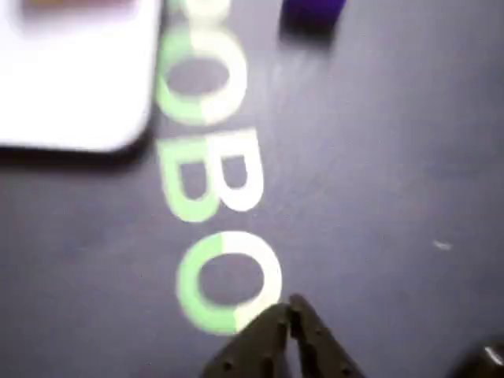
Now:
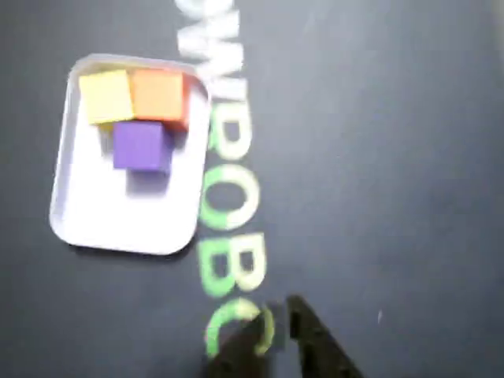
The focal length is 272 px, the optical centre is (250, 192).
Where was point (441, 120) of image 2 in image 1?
out of view
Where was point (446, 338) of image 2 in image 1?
out of view
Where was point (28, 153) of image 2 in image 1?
out of view
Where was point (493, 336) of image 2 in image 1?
out of view
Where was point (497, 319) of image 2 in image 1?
out of view
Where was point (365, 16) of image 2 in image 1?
out of view
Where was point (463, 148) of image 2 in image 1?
out of view
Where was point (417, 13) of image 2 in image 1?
out of view
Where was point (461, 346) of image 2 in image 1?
out of view
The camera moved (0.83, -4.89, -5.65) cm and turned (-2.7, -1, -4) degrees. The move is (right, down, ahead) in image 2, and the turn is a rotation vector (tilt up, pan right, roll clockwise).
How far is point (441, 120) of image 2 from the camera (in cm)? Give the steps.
In image 1: out of view, so can't triangulate
Depth ~ 17.7 cm
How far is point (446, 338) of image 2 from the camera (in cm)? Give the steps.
In image 1: out of view, so can't triangulate
Depth ~ 17.3 cm
